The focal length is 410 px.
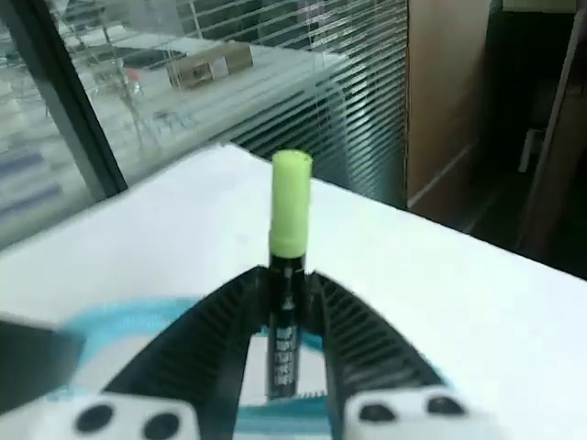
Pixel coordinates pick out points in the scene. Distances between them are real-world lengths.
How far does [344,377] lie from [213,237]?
1.271 feet

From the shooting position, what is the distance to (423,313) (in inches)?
14.01

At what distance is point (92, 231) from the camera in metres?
0.497

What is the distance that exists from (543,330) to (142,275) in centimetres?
37.0

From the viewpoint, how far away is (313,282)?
12.7 cm

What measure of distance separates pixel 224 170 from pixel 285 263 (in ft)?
1.517

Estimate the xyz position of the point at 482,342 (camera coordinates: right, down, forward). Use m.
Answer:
(0.144, 0.097, 0.330)

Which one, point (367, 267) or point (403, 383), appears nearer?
point (403, 383)

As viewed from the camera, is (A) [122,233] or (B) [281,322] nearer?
(B) [281,322]

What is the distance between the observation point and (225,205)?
0.507 metres

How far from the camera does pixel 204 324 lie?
0.346ft

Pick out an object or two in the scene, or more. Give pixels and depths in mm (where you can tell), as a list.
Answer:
- brown wooden panel [445, 92]
- dark frame post [64, 110]
- green-capped marker [291, 206]: 125 mm

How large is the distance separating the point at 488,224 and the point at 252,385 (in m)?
1.541

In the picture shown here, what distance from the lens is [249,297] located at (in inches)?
4.69

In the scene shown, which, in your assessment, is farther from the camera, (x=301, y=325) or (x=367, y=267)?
(x=367, y=267)

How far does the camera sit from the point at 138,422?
0.072 m

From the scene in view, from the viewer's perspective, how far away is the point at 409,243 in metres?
0.424

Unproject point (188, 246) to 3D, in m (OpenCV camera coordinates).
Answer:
(-0.124, 0.028, 0.454)
